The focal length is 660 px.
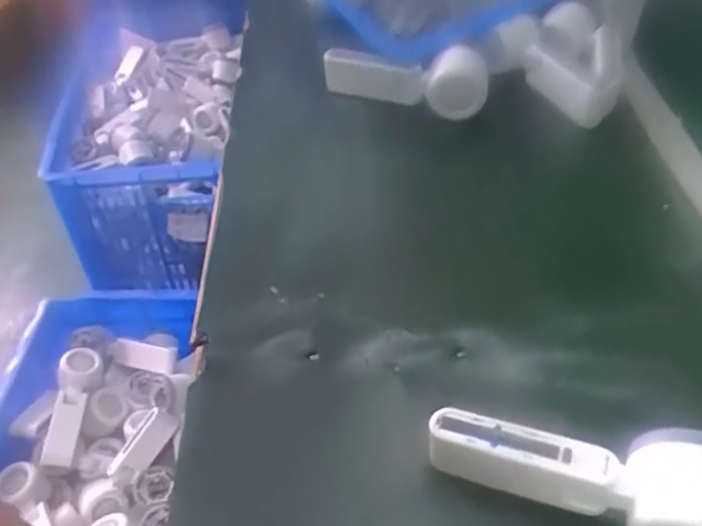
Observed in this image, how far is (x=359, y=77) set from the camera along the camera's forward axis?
25.36 inches

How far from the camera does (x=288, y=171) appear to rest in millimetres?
592

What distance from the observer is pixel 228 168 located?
560mm

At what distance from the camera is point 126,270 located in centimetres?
115.9

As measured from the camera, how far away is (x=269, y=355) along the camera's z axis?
0.458 meters

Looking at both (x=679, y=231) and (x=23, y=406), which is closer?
(x=679, y=231)

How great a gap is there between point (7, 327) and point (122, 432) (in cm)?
51.5

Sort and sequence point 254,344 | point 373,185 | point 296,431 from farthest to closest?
1. point 373,185
2. point 254,344
3. point 296,431

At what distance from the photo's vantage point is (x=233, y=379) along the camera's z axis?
43.9 cm

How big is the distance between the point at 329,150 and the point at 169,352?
0.430 metres

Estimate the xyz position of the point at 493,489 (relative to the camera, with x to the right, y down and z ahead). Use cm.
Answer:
(8.2, 13.1, 38.3)

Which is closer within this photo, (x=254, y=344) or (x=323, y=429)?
(x=323, y=429)

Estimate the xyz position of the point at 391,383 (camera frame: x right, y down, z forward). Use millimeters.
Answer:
(27, 79, 435)

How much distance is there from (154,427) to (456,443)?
1.856 feet

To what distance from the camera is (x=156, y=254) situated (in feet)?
3.692

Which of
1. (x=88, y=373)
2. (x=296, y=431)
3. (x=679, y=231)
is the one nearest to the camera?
(x=296, y=431)

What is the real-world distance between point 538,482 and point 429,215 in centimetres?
40.5

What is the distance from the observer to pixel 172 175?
0.965 m

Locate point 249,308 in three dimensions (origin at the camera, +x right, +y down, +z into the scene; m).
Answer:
(-0.074, 0.033, 0.482)

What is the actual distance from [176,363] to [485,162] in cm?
49.1

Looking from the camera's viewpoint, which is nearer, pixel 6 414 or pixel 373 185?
pixel 373 185

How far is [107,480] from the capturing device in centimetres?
81.5

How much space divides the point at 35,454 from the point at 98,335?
0.169 metres
